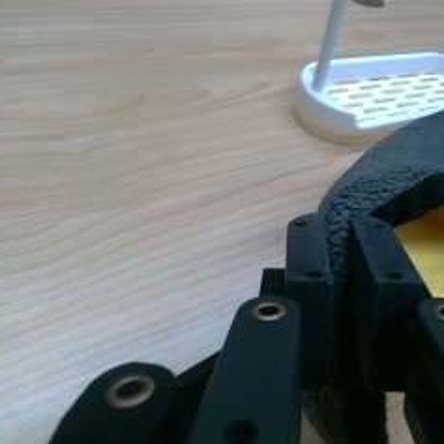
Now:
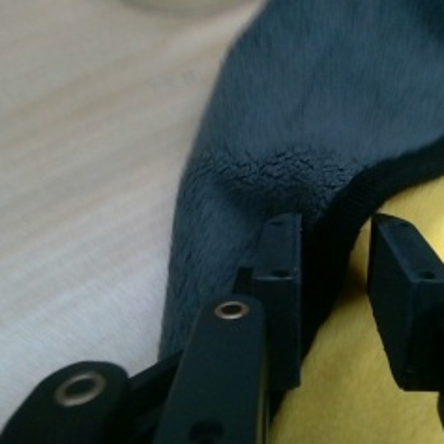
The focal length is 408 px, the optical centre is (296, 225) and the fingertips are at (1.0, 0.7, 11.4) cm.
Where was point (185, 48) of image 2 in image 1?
[344, 166]
